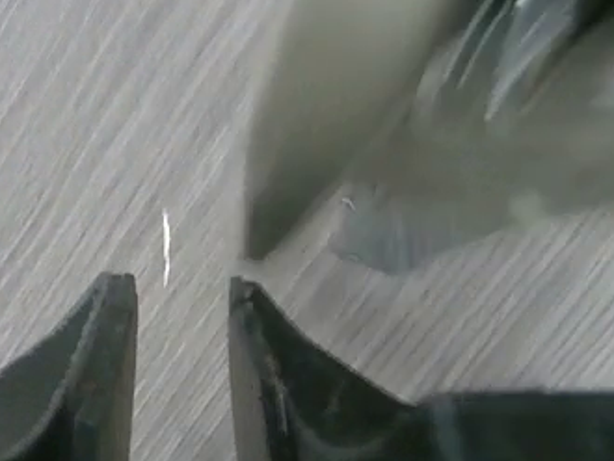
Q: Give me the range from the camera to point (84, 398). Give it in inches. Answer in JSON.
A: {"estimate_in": 3.4}
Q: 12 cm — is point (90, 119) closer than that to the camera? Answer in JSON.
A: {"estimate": false}
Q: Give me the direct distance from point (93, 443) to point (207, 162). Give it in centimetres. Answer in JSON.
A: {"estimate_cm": 16.3}
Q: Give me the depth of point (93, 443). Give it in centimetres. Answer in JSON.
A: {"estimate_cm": 8.7}
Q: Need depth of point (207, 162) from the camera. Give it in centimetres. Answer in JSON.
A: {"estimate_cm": 24.2}
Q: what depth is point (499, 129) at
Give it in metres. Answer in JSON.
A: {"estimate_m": 0.213}
